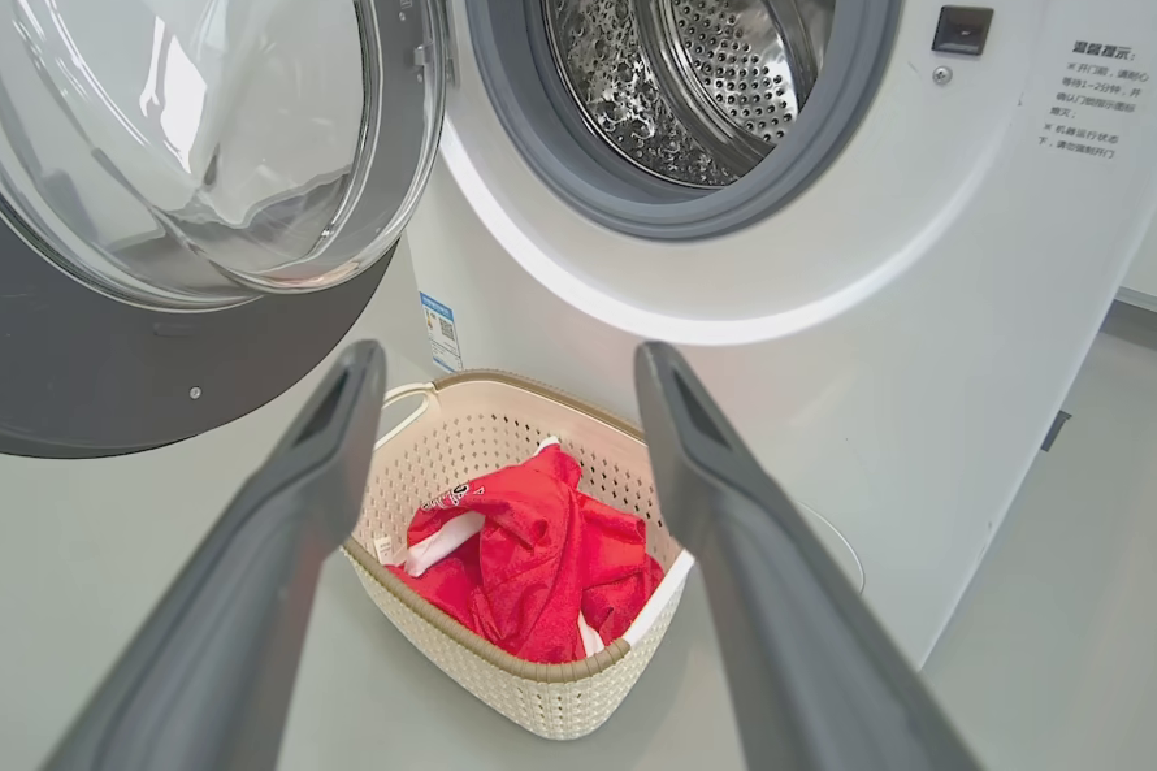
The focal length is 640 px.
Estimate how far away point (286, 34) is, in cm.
34.0
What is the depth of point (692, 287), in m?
0.46
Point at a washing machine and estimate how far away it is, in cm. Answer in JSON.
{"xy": [748, 90], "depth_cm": 38.7}
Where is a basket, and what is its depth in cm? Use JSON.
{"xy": [488, 415], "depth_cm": 59.9}
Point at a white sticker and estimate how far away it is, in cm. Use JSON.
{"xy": [1100, 96], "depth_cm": 24.7}
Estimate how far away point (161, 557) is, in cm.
62.1
